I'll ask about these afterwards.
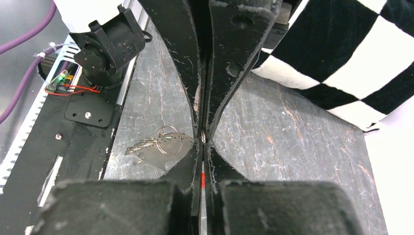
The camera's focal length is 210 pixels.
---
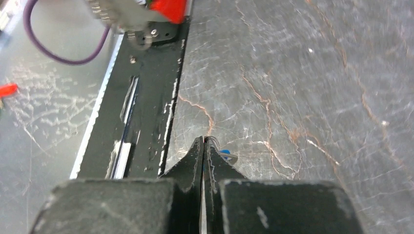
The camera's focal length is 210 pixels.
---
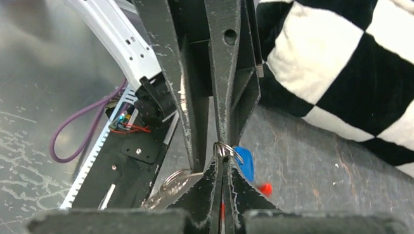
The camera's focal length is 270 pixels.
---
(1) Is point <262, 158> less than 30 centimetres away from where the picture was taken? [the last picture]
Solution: no
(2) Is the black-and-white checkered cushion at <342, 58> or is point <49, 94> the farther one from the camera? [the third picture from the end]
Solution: Farther: the black-and-white checkered cushion at <342, 58>
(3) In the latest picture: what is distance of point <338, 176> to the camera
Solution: Around 60.7 centimetres.
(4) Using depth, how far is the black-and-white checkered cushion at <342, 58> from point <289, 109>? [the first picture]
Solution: Close to 17.7 centimetres.
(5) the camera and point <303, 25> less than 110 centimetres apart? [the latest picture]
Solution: yes
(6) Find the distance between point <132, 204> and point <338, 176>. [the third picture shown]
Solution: roughly 45.4 centimetres
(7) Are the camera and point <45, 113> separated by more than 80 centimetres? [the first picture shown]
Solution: no
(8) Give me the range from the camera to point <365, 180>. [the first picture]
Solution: 58.3 centimetres.
